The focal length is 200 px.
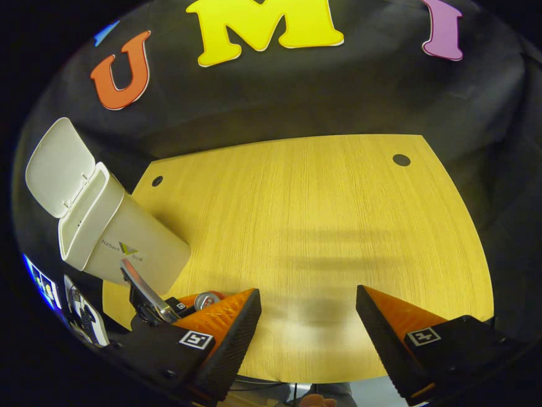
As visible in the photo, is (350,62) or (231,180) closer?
(350,62)

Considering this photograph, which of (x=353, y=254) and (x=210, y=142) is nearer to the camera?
(x=353, y=254)

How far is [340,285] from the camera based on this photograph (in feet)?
1.079

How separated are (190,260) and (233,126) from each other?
1.470 ft

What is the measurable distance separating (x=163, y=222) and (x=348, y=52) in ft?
2.352

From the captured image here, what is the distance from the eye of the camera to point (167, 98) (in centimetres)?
46.5

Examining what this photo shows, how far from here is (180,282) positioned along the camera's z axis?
41.3 cm

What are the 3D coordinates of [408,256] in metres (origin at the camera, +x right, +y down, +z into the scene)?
(0.273, 0.126, 0.321)

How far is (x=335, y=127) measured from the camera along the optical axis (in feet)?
1.790

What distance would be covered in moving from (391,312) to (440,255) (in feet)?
1.159

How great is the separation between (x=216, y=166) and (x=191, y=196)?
0.447ft

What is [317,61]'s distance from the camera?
1.150ft

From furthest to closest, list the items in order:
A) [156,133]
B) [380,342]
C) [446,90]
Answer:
[156,133] → [446,90] → [380,342]

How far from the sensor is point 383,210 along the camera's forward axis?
399 mm

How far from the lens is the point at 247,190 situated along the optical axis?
53.2cm

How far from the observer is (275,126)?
0.565m

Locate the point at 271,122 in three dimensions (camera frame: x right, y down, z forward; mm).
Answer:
(-8, -274, 550)

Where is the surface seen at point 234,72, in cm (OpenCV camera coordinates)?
(-11.4, -37.4, 39.7)

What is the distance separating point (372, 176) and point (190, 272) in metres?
0.533

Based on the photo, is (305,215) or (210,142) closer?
(305,215)

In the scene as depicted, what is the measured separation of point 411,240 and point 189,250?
1.686ft

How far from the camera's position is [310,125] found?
55.0 centimetres

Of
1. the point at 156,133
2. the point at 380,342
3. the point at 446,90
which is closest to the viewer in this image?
the point at 380,342
